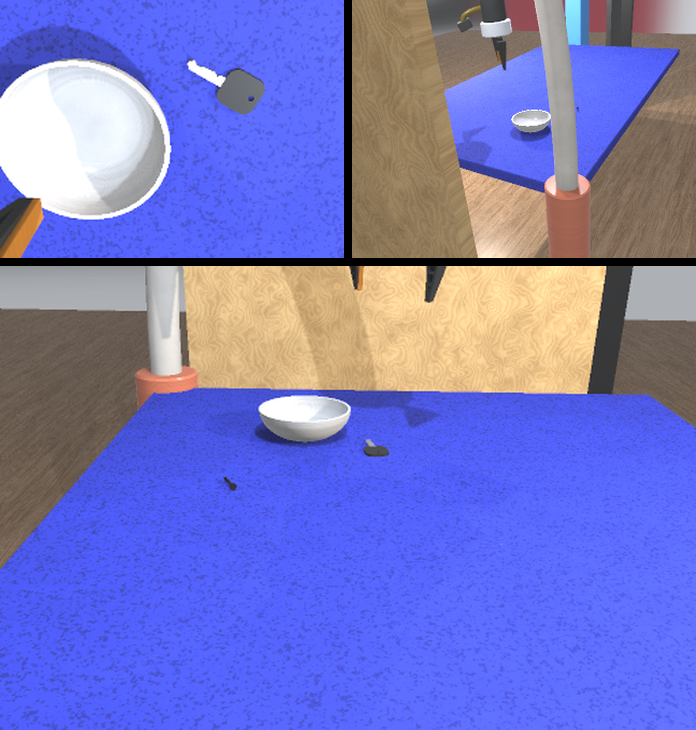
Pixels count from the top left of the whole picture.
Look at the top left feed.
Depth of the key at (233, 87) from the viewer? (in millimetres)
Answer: The depth is 290 millimetres.
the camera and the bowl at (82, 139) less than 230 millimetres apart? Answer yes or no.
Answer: no
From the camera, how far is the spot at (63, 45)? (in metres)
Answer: 0.290 metres.
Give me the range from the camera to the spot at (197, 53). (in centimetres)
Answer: About 28.5 centimetres from the camera.
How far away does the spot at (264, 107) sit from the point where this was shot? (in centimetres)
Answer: Somewhere near 29.8 centimetres.
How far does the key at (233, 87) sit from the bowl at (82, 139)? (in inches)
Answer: It's about 4.3 inches.
